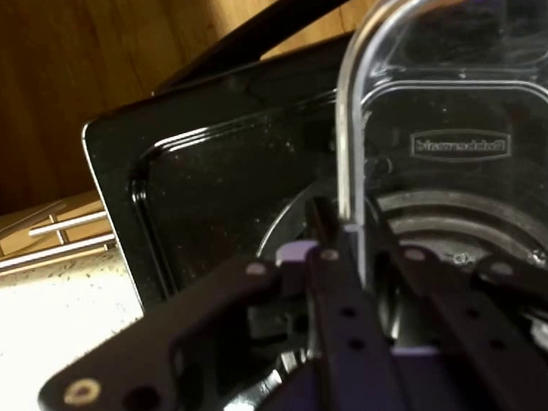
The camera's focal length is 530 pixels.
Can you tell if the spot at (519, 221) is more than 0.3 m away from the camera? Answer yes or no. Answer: no
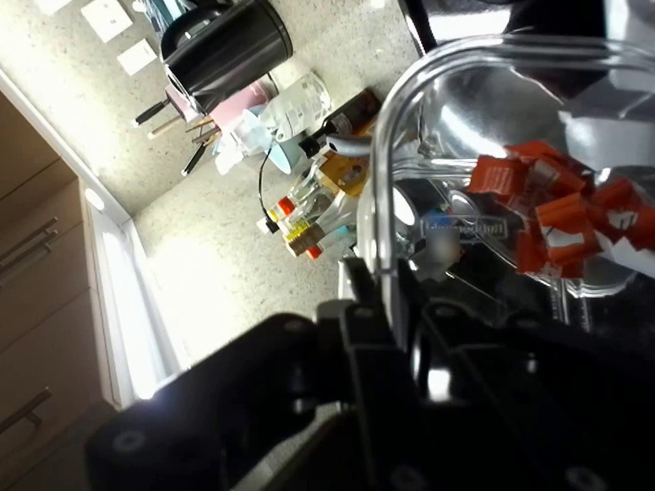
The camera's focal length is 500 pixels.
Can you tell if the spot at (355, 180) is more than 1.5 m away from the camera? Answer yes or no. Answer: no
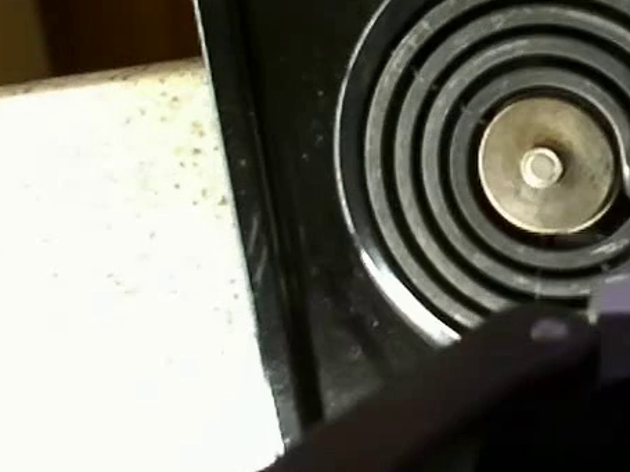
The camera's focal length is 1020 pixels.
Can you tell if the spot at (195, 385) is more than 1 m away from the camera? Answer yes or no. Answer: no
